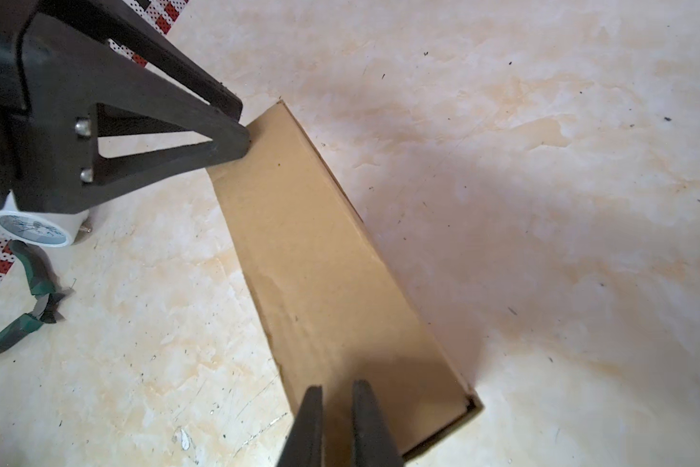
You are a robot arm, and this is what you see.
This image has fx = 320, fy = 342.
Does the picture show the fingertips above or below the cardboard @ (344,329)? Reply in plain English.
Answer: The fingertips appear below the cardboard @ (344,329) in the picture.
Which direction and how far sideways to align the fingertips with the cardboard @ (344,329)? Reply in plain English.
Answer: My estimate is 0.5 cm to the right.
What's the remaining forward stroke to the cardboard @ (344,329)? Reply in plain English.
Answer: 2.0 cm.
